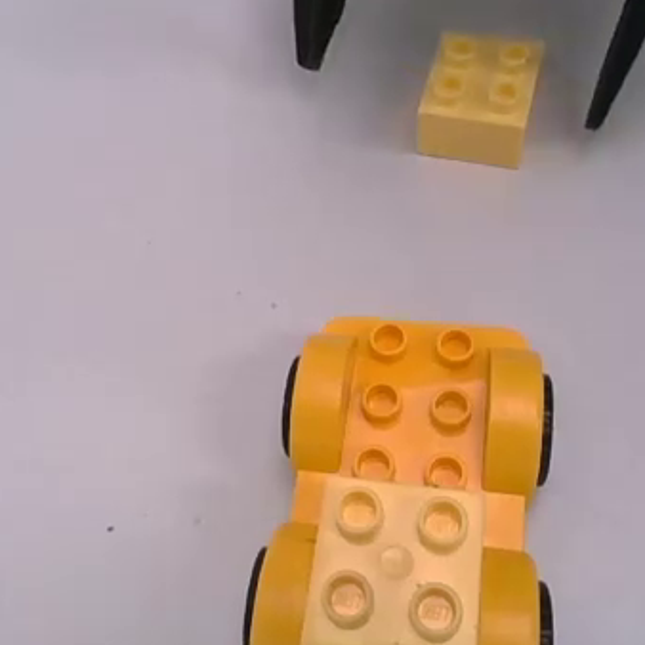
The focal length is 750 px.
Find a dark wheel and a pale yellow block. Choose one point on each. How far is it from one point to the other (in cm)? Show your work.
Dark wheel: at (252, 592), depth ≈ 15.4 cm
Pale yellow block: at (392, 602), depth ≈ 13.7 cm
Offset across the image ≈ 2.7 cm
Depth offset = 15.4 - 13.7 = 1.7 cm
Total distance = sqrt(offset across the image^2 + depth offset^2) = sqrt(2.7^2 + 1.7^2) = 3.2 cm
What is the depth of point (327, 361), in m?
0.172
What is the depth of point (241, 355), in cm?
21.0
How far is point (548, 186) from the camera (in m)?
0.225
